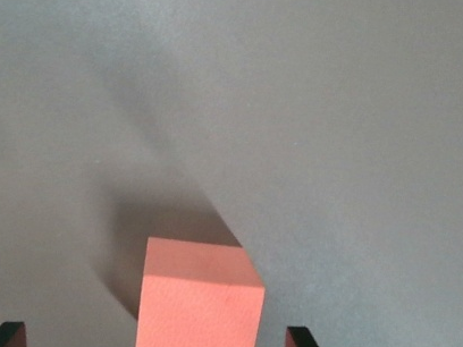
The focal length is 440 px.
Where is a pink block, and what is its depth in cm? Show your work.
Position in the image: (201, 296)
Opposite edges: (140, 310), (258, 324)
Apparent size = sqrt((258 - 140)**2 + (324 - 310)**2) = 119 px
Actual size ~ 5.9 cm
Depth = focal length * actual size / apparent size = 440 * 5.9 / 119 = 21.8 cm
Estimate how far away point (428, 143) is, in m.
0.266
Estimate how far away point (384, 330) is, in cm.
28.9
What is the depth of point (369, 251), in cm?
27.8
